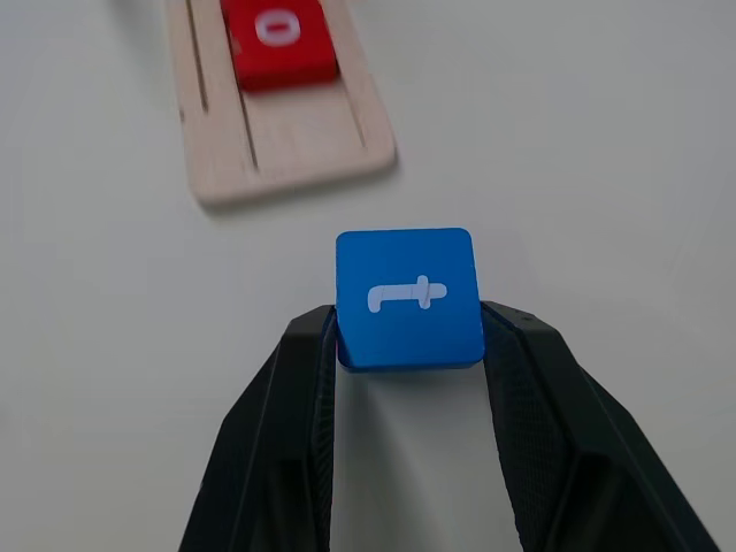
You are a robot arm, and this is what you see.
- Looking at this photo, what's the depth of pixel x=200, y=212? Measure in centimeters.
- It's 14.4 cm away.
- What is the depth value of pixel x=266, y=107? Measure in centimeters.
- Looks like 15.8 cm.
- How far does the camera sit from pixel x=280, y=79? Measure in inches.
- Maybe 6.2 in.
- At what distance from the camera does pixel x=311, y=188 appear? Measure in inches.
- Estimated at 5.8 in.
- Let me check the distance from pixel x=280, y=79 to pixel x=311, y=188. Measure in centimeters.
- About 4.4 cm apart.
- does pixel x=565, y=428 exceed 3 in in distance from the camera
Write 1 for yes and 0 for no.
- 0
